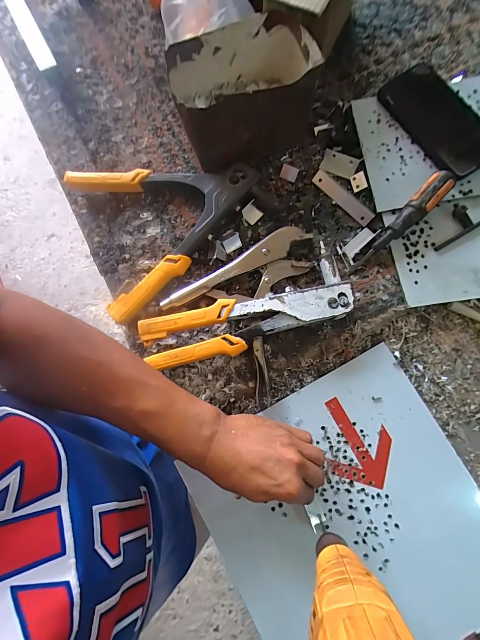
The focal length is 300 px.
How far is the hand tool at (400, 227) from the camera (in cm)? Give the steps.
Edges: (449, 171), (351, 274)
Actual size parallel to the image plane ≈ 17.5 cm
Size in pixels = √((449 - 351)² + (274 - 171)²) = 142 px
Distance from the camera = focal length · actual size / size in pixels = 300 · 17.5 / 142 = 37.0 cm
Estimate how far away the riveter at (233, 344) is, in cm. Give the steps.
Edges: (143, 360), (340, 278)
Actual size parallel to the image plane ≈ 24.7 cm
Size in pixels = √((340 - 143)² + (360 - 278)²) = 213 px
Distance from the camera = focal length · actual size / size in pixels = 300 · 24.7 / 213 = 34.8 cm
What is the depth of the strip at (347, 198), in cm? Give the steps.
Edges: (315, 174), (369, 222)
Actual size parallel to the image plane ≈ 9.5 cm
Size in pixels = √((369 - 315)² + (222 - 174)²) = 72 px
Distance from the camera = focal length · actual size / size in pixels = 300 · 9.5 / 72 = 39.6 cm
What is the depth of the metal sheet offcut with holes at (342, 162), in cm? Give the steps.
Edges: (322, 158), (356, 170)
Actual size parallel to the image plane ≈ 4.7 cm
Size in pixels = √((356 - 322)² + (170 - 158)²) = 36 px
Distance from the camera = focal length · actual size / size in pixels = 300 · 4.7 / 36 = 39.2 cm
